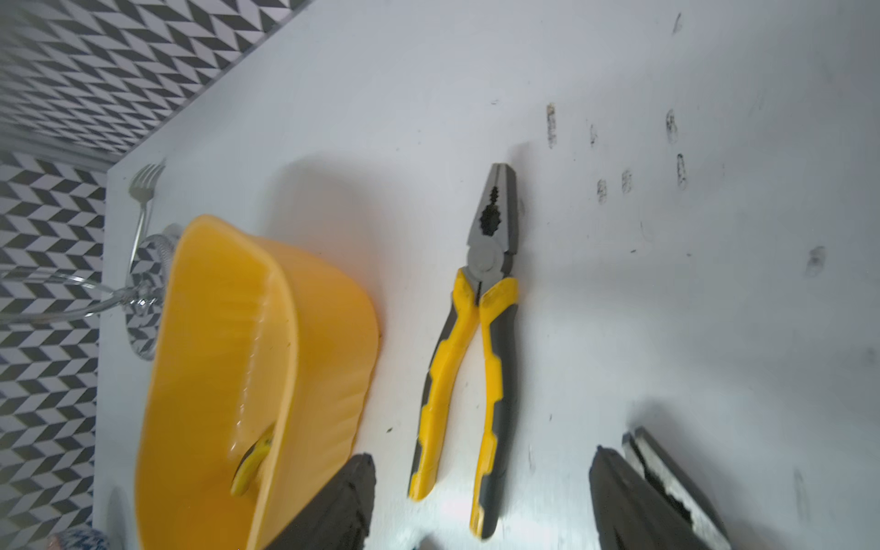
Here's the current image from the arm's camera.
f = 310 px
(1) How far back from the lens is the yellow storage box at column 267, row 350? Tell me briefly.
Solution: About 10.8 in from the camera.
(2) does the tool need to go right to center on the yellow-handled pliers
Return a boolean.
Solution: true
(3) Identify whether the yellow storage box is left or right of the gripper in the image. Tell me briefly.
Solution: Left.
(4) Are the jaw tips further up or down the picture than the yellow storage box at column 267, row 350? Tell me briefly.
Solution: In the picture, the jaw tips appear further down.
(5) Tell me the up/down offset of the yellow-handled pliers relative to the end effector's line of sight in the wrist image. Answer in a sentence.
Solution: The yellow-handled pliers are 0.6 in up.
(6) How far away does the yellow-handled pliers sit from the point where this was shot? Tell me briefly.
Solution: Approximately 6.2 in.
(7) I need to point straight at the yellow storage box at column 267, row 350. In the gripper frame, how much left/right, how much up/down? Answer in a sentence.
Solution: It's 6.8 in left and 3.3 in down in the gripper's frame.
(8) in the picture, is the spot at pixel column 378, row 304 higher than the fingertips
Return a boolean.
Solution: True.
